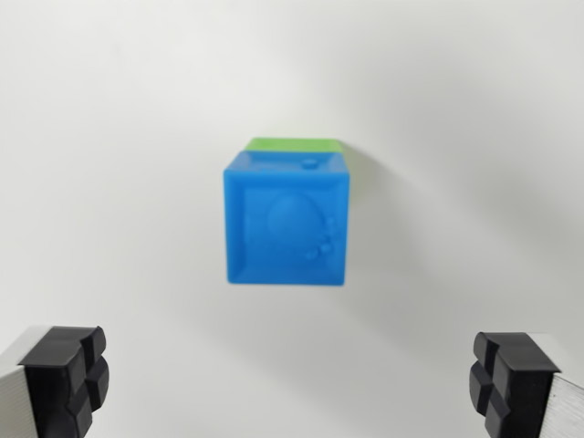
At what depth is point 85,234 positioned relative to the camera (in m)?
0.313

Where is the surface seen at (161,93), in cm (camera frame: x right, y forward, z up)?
(-8.5, 28.7, 7.8)

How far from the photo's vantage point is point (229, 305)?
1.077 ft

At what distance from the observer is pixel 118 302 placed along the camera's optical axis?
32.8 centimetres

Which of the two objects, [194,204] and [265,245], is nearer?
[265,245]

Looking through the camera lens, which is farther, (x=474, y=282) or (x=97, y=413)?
(x=97, y=413)

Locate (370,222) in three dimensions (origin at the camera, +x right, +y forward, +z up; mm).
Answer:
(47, 310, -1)

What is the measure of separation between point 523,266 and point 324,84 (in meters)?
0.183

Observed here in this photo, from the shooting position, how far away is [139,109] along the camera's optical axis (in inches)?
11.39

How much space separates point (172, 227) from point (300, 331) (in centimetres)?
11.7

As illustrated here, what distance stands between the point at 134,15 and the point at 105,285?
0.178 m

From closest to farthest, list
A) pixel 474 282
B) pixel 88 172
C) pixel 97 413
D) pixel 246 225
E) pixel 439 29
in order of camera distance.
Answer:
pixel 246 225
pixel 439 29
pixel 88 172
pixel 474 282
pixel 97 413

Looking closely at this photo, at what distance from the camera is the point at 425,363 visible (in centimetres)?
34.1

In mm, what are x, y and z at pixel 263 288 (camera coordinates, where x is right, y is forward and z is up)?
(-25, 324, -48)

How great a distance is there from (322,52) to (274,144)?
0.215 ft

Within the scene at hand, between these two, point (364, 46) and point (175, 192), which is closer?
point (364, 46)

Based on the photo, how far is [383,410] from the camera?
0.353m

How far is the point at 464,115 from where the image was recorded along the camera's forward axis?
0.290m

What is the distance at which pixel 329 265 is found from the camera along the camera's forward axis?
0.208 metres

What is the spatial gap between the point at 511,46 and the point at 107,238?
0.284 m

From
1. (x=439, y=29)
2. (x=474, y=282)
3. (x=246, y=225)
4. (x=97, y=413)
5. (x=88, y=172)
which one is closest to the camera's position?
(x=246, y=225)

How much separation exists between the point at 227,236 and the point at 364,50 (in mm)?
150

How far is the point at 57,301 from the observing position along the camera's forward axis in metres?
0.328
